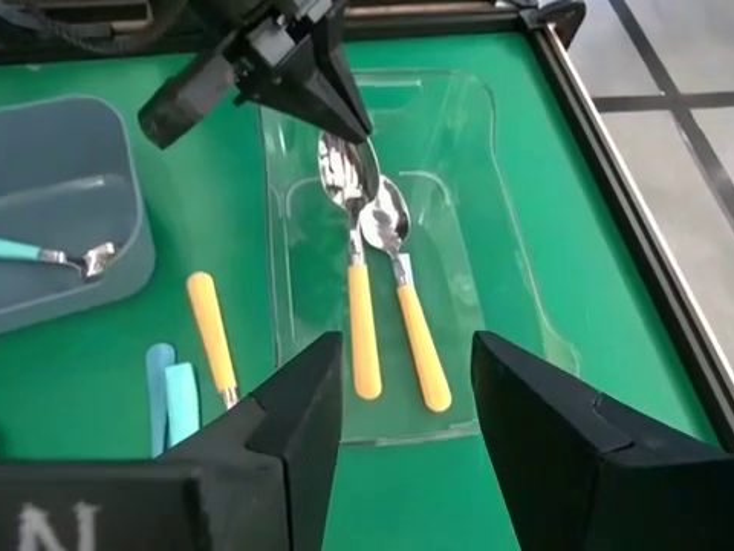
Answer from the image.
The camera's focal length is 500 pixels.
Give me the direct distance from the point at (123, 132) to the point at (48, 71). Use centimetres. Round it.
20 cm
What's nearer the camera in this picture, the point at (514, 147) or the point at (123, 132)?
The point at (123, 132)
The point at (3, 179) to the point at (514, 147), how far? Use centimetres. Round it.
44 cm
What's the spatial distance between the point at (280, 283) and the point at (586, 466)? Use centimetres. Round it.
34 cm
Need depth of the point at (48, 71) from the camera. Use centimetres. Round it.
47 cm
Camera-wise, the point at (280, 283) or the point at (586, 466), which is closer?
The point at (586, 466)
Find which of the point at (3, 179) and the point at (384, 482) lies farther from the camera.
The point at (3, 179)
